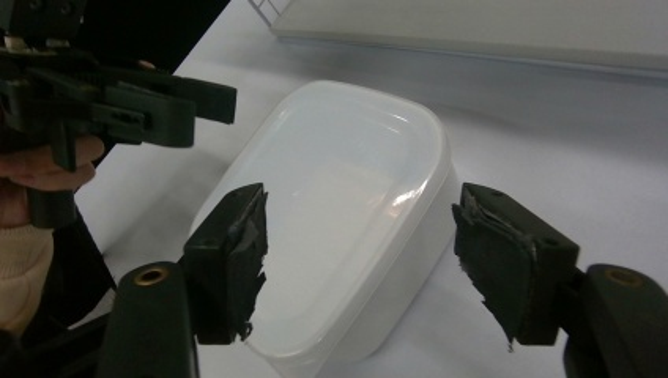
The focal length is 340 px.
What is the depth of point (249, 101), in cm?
34.0
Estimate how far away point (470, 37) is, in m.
0.219
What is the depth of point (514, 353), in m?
0.146
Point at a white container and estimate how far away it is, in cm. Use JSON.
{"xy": [347, 151], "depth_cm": 15.9}
